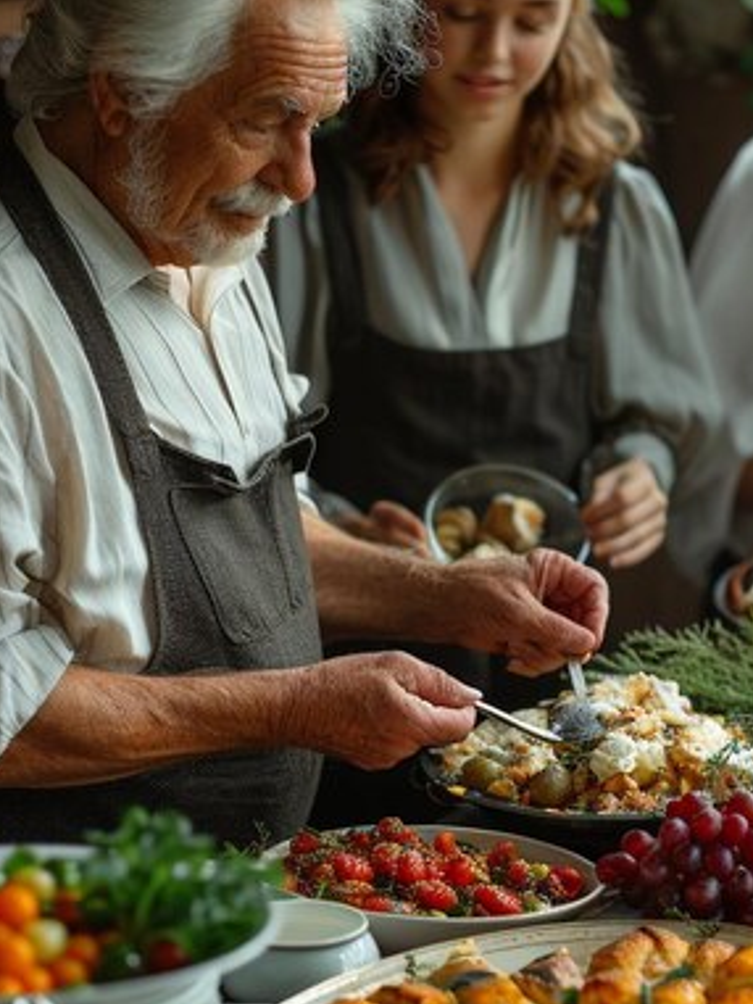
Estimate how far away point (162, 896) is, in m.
1.805
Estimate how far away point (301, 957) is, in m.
2.154
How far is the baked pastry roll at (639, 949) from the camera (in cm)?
214.3
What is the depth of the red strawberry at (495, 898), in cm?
236.7
